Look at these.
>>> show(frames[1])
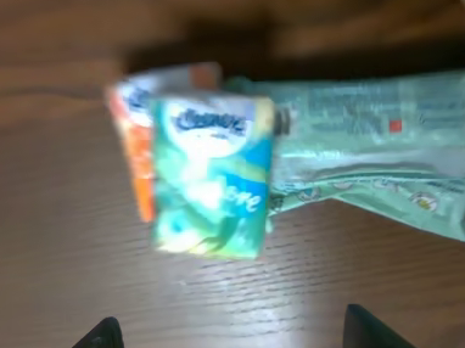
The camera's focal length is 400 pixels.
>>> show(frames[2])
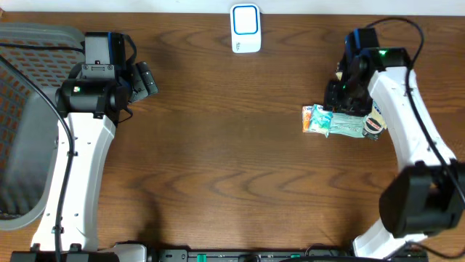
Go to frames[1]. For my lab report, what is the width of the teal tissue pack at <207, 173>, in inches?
2.0 inches.
